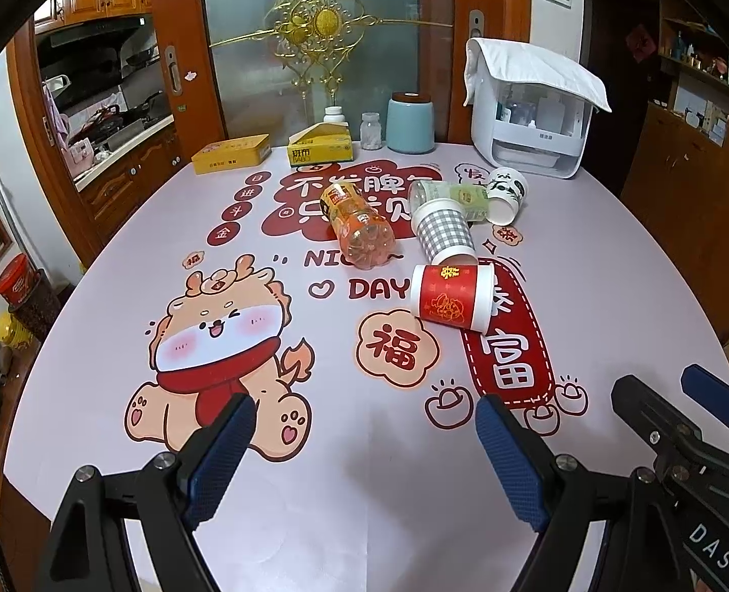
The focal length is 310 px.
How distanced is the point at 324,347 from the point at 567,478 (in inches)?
10.28

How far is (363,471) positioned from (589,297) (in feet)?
1.180

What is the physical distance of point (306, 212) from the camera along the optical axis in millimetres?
482

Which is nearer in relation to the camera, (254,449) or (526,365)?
(254,449)

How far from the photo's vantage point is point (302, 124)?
0.736 metres

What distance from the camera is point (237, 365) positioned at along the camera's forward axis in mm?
290

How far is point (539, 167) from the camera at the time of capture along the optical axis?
599 millimetres

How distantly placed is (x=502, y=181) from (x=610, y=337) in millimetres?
279

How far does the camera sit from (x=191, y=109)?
650 millimetres

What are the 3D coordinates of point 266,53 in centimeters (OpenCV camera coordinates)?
(-24.0, -61.3, 58.0)

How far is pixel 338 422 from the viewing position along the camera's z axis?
9.84 inches

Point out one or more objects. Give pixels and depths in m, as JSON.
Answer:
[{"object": "green bottle", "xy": [448, 199], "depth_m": 0.363}, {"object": "teal canister", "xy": [410, 123], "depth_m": 0.600}, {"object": "white panda cup", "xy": [505, 194], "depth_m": 0.415}, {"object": "red paper cup", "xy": [452, 298], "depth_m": 0.279}, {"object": "white dispenser", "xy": [532, 118], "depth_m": 0.524}, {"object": "orange bottle", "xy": [359, 224], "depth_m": 0.344}]

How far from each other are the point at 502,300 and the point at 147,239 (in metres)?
0.584

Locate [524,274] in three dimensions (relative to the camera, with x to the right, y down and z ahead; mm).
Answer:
(209, -31, 373)

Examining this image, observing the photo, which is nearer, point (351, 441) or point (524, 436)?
point (524, 436)

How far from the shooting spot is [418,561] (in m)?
0.166

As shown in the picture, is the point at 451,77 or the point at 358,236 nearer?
the point at 358,236

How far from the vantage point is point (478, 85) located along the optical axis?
552mm
